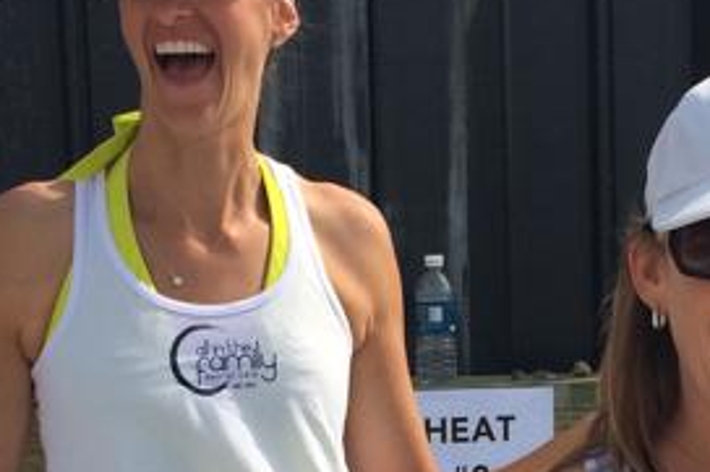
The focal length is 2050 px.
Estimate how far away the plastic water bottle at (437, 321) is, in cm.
461.7
